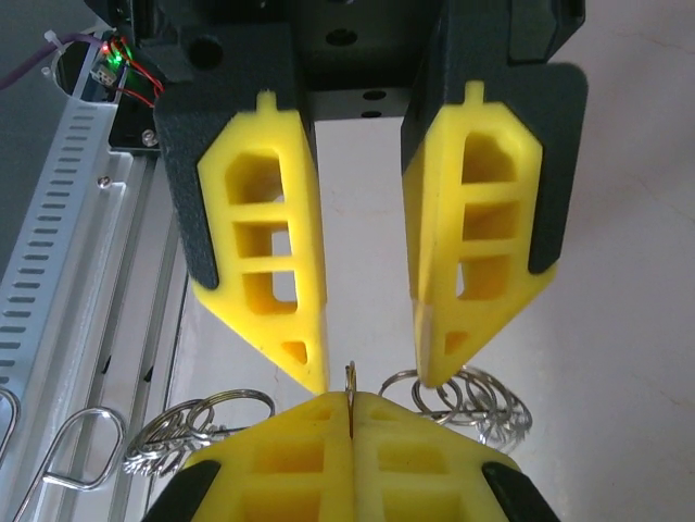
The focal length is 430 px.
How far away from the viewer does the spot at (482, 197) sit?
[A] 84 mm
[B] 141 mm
A

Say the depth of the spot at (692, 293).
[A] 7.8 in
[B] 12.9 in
B

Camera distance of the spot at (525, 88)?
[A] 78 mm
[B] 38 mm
A

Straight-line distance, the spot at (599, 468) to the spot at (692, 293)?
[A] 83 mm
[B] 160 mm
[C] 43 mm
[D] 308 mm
B

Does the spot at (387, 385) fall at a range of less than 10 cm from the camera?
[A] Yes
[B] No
B

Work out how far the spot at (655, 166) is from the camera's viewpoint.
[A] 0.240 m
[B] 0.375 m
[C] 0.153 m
B

